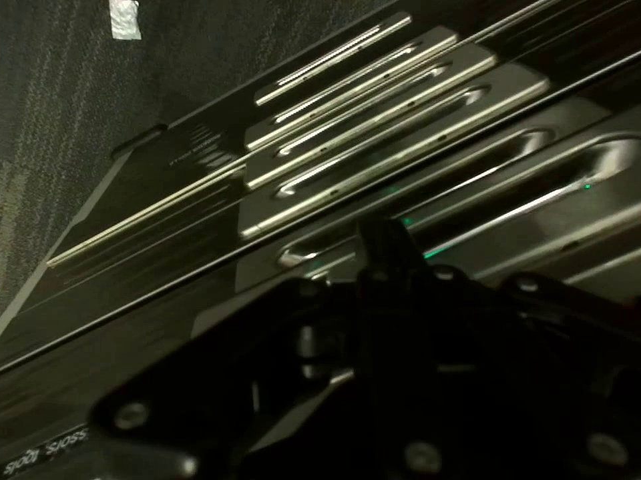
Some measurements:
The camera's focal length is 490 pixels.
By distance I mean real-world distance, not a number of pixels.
point-to-point distance pixel <7, 59>–pixel <313, 294>: 97.9 cm
Euclidean pixel <8, 277>–pixel <73, 201>: 24.1 cm
nearest to cam (pixel <313, 294>|pixel <73, 201>): Pixel <313, 294>
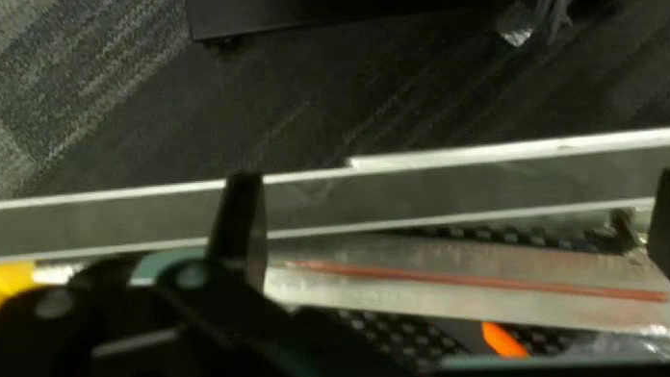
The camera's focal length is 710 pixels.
point-to-point distance pixel <34, 19>–pixel <91, 69>: 13.4 cm
Euclidean pixel <37, 16>–pixel <343, 255>: 111.0 cm
nearest to cam (pixel <22, 37>|pixel <343, 255>): Pixel <343, 255>
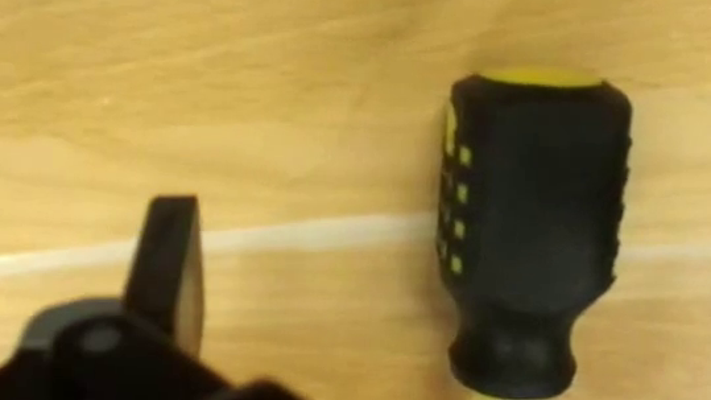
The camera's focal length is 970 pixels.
point-to-point distance pixel <471, 362>–pixel <136, 337>: 9.5 cm
Euclidean pixel <405, 299>–pixel <166, 295>: 9.6 cm
nearest to cam (pixel <166, 295>|pixel <405, 299>): Pixel <166, 295>
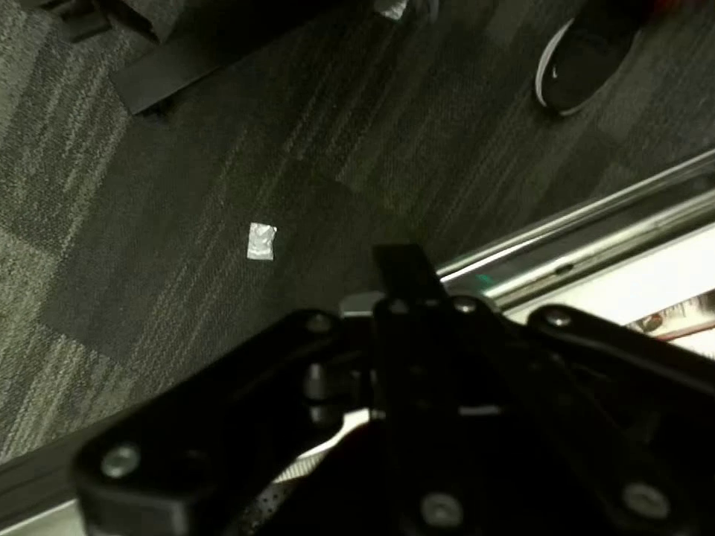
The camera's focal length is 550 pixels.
point-to-point distance pixel <302, 254>–pixel <682, 83>: 76.7 cm
Euclidean pixel <480, 77>–pixel <36, 123>: 84.1 cm
